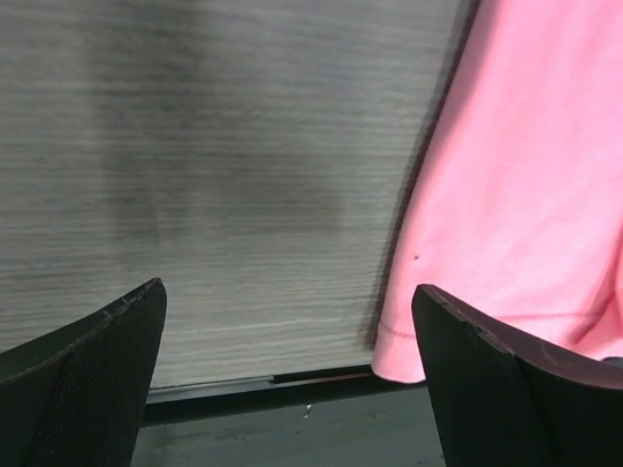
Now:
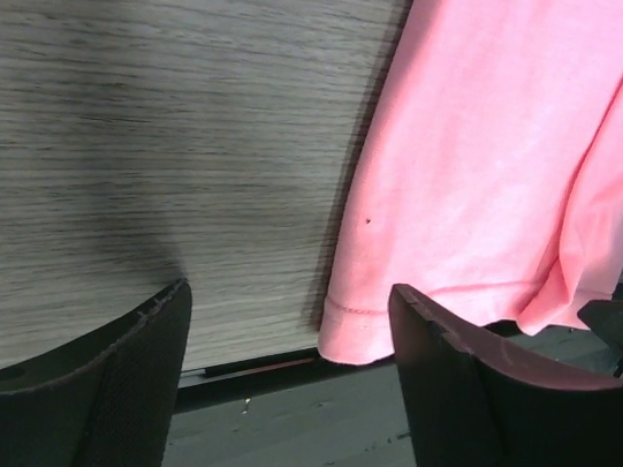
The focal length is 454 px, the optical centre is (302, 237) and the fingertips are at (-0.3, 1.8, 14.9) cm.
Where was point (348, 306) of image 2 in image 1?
[398, 330]
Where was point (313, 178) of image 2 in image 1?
[368, 219]
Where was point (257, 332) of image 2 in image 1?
[318, 348]
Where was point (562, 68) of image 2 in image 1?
[609, 117]
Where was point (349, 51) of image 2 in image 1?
[398, 116]
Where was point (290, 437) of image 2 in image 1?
[346, 443]
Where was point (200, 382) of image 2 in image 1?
[270, 387]
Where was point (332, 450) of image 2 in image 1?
[385, 459]
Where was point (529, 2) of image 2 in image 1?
[569, 63]
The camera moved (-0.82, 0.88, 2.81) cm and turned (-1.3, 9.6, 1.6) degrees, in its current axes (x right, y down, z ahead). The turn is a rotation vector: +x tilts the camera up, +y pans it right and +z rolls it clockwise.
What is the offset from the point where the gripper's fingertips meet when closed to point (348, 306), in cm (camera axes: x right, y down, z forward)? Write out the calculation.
In image 1: (398, 330)
Lens distortion: small
Without the rotation = (398, 330) rotated by (1.3, -9.6, -1.6) degrees = (323, 316)
Shift in x = 323 - 348 = -25 px
Pixels from centre = 323 - 302 = 21 px
Depth = (focal length × move right - pixels from centre × move ahead) / shift = (454 × (-0.82) - 21 × 2.81) / (-25) = (-372.28 - 59.01) / (-25) = -431.29 / (-25) = 17.3 cm
Right of the camera = (x - centre x) × depth / focal length = (348 - 302) × 17.3 / 454 = 1.8 cm
Down from the camera = (y - centre y) × depth / focal length = (306 - 237) × 17.3 / 454 = 2.6 cm
From the fingertips = (right, down, depth) - fingertips = (1.8, 2.6, 17.3) - (-0.3, 1.8, 14.9) = (2.1, 0.8, 2.4) cm
Would the fingertips close on that exact spot? no
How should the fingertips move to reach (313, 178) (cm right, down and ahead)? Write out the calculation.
In image 1: (368, 219)
Lens distortion: small
Without the rotation = (368, 219) rotated by (1.3, -9.6, -1.6) degrees = (291, 208)
Shift in y = 208 - 178 = 30 px
Pixels from centre = 208 - 237 = -29 px
Depth = (focal length × move down - pixels from centre × move ahead) / shift = (454 × 0.88 - (-29) × 2.81) / 30 = (399.52 - (-81.49)) / 30 = 481.01 / 30 = 16.0 cm
Right of the camera = (x - centre x) × depth / focal length = (313 - 302) × 16.0 / 454 = 0.4 cm
Down from the camera = (y - centre y) × depth / focal length = (178 - 237) × 16.0 / 454 = -2.1 cm
From the fingertips = (right, down, depth) - fingertips = (0.4, -2.1, 16.0) - (-0.3, 1.8, 14.9) = (0.7, -3.9, 1.1) cm
Would the fingertips close on that exact spot? no
